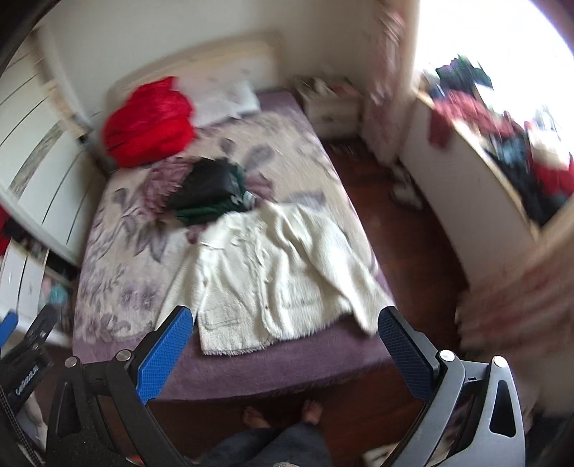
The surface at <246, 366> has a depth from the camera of 56cm.
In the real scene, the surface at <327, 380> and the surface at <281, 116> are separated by 130cm, point to point.
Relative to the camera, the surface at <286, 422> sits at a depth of 76cm.
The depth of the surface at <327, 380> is 53cm.
